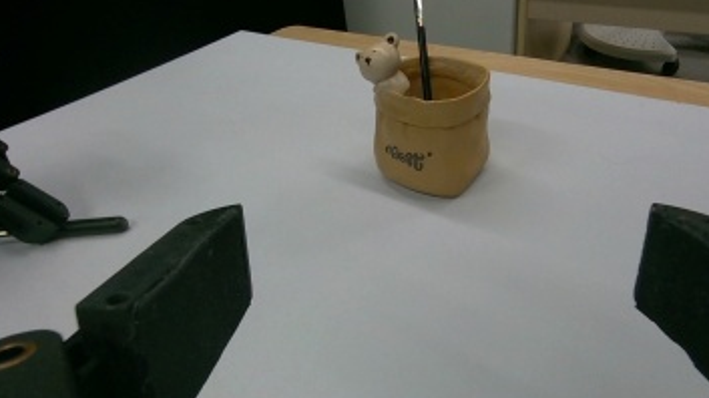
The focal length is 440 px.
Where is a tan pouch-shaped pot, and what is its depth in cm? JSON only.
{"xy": [430, 139], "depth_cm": 28.0}
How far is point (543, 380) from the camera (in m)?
0.200
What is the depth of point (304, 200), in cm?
32.6
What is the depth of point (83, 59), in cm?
104.6
